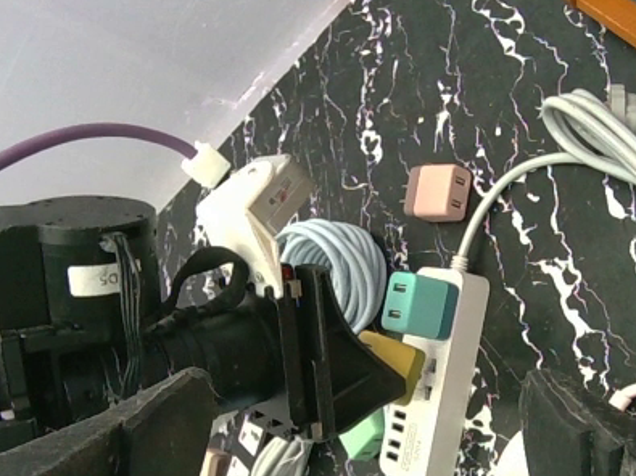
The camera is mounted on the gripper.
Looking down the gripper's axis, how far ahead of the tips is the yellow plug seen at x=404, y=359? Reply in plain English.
159mm along the approach axis.
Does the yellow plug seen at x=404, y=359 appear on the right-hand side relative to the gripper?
yes
